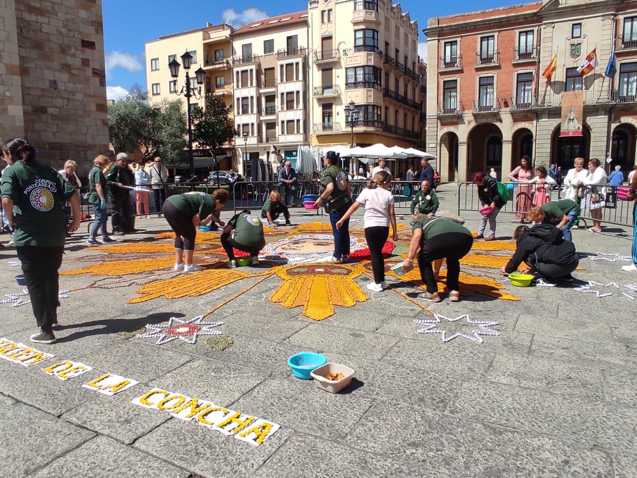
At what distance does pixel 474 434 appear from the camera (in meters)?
2.69

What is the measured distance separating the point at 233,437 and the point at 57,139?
1666 centimetres

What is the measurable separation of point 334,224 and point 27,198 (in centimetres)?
426

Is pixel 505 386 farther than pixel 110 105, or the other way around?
pixel 110 105

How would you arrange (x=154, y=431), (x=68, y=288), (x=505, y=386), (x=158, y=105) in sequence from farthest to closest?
(x=158, y=105)
(x=68, y=288)
(x=505, y=386)
(x=154, y=431)

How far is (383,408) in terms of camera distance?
2.98 meters

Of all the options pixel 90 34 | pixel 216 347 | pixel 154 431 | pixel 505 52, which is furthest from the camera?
pixel 505 52

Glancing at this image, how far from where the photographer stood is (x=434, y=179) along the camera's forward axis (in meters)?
13.8

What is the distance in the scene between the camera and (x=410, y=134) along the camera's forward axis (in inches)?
2127

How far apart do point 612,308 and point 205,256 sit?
5.64m

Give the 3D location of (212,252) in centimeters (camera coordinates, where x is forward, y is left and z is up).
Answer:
(815, 180, -23)

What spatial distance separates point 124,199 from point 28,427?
26.2ft

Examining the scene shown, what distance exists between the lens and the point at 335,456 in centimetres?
249

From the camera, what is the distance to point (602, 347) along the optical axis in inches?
154

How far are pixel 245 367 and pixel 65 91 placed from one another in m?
16.4

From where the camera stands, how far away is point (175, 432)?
2.71m

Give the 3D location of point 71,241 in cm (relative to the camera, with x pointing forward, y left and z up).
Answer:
(966, 495, -4)

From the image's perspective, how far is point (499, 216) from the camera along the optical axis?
13.6 m

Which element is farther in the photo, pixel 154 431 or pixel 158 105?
pixel 158 105

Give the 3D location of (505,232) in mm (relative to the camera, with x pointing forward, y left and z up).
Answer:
(10430, -4026, 150)

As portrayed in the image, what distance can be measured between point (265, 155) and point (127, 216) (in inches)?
1592

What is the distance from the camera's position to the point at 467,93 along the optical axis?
40.4 metres

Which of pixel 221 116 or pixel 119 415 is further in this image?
pixel 221 116
